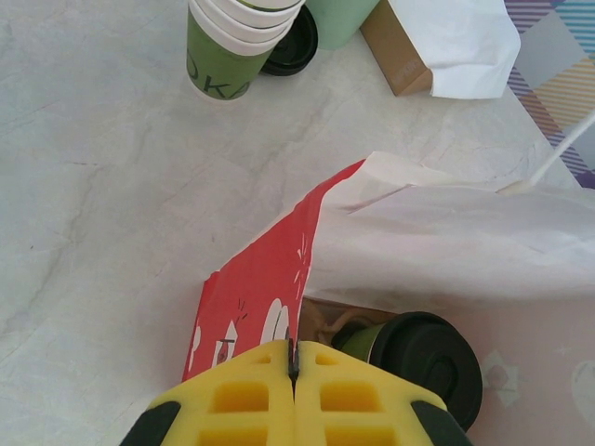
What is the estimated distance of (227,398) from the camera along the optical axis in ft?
0.234

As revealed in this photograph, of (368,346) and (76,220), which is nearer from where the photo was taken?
(368,346)

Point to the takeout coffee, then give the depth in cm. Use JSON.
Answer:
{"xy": [423, 367], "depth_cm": 23.3}

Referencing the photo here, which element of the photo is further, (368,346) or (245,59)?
(245,59)

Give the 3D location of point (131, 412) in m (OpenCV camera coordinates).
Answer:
(-0.124, 0.145, 0.278)

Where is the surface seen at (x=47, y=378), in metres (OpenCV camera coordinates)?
(-0.179, 0.113, 0.264)

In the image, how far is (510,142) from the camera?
54.6 cm

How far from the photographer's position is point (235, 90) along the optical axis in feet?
1.149

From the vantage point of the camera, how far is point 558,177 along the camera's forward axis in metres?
0.570

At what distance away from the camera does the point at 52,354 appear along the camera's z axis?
26.9cm

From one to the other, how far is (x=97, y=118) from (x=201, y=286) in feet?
0.582

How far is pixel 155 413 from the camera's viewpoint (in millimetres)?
60

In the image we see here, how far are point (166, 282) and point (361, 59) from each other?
36.5cm

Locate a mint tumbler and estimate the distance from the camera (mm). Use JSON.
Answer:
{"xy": [339, 19], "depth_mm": 407}

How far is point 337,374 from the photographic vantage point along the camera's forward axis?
7.3 cm

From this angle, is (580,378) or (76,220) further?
(76,220)

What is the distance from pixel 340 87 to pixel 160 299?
0.317 meters

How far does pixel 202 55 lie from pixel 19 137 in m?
0.165

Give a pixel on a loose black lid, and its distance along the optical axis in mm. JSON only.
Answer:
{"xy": [293, 46], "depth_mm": 407}

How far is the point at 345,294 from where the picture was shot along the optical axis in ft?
0.992
